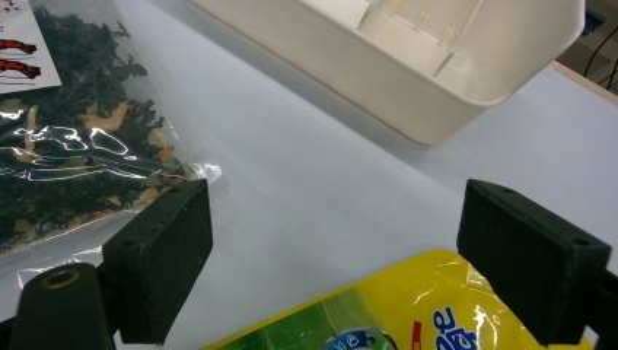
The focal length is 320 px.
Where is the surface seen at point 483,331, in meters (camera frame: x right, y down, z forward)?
(0.079, 0.071, 0.142)

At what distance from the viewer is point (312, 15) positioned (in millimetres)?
166

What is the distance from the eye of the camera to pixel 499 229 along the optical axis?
81 millimetres

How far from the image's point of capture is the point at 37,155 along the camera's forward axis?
11.5 centimetres

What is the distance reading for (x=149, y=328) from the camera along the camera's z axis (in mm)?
64

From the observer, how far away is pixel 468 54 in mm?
261

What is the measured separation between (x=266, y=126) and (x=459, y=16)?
18.7 cm

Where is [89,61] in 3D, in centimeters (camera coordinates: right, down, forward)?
(-10.0, -5.1, 14.3)

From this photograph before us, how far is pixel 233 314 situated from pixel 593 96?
37.9cm

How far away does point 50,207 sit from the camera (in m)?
0.114

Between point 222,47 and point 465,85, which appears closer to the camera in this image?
point 222,47

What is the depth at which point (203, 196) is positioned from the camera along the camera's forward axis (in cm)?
8.9

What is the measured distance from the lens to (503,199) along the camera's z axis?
0.082 meters

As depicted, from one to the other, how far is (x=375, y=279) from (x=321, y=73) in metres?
0.124

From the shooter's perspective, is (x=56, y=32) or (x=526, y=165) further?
(x=526, y=165)

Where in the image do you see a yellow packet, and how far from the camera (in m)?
(394,312), 0.130 m

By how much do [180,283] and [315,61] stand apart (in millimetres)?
153

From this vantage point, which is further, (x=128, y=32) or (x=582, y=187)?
(x=582, y=187)
